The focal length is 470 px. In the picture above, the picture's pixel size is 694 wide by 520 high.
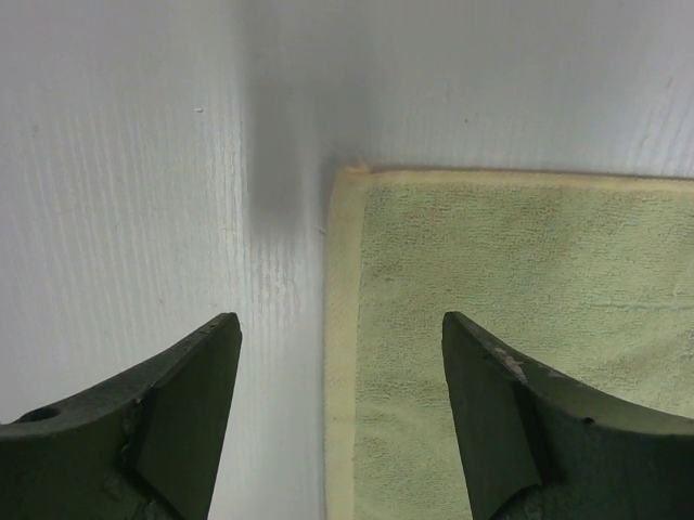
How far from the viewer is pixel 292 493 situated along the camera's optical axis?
9.66 inches

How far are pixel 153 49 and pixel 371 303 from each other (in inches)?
4.95

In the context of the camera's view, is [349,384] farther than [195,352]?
Yes

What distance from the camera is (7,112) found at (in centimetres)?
16.8

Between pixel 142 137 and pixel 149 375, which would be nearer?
pixel 149 375

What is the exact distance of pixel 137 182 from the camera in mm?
179

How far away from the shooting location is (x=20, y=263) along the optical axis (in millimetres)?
192

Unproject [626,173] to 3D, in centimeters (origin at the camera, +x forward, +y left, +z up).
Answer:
(17.8, -10.6, 3.3)

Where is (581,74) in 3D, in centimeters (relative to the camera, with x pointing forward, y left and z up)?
(16.3, -8.2, 6.5)

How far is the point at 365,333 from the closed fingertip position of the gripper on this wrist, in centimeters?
5.9

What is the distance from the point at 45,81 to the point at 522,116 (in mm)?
171

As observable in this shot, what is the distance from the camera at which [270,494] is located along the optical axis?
246mm

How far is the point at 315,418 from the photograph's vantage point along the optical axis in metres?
0.225

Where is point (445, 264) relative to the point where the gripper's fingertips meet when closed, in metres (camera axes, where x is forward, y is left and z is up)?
(0.043, -0.043, 0.017)

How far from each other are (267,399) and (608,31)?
201mm

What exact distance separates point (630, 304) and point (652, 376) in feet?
0.134

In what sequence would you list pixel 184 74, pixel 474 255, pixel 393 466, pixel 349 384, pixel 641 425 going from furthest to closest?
1. pixel 393 466
2. pixel 349 384
3. pixel 474 255
4. pixel 184 74
5. pixel 641 425

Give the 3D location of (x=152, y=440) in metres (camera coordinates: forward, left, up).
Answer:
(0.079, 0.033, -0.031)

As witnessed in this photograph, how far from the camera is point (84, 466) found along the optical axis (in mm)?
59

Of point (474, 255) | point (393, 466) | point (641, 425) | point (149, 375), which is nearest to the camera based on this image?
point (641, 425)

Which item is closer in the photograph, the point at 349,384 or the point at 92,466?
the point at 92,466

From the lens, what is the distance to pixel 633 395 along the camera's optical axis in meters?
0.216

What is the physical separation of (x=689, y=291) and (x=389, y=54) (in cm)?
16.0

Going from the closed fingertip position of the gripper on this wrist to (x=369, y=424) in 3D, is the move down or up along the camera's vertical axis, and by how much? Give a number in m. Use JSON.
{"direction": "down", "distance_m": 0.060}

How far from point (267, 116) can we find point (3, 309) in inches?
5.69

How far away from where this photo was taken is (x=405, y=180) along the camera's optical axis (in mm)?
178

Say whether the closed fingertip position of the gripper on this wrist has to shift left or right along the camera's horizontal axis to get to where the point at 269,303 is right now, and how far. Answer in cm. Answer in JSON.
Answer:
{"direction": "left", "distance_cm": 3.1}
